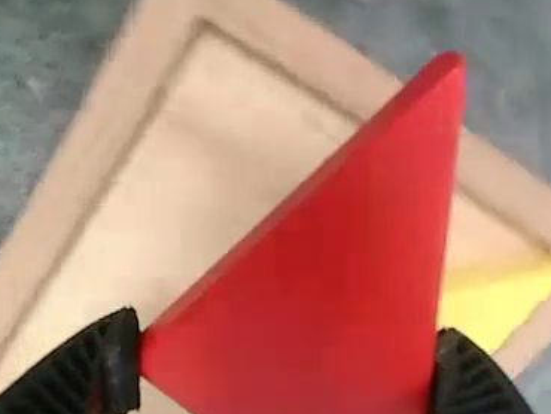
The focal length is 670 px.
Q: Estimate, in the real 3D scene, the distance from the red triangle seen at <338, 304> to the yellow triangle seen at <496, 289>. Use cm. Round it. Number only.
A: 7
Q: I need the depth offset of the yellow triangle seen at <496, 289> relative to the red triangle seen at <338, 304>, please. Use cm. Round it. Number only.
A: 5
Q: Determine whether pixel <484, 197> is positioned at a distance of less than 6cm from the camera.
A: no
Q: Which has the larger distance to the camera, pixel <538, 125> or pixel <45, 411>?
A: pixel <538, 125>
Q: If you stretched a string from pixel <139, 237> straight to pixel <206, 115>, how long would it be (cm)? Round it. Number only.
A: 3
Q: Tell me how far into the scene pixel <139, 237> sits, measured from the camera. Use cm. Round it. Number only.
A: 15
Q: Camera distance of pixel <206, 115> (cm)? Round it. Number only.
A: 14
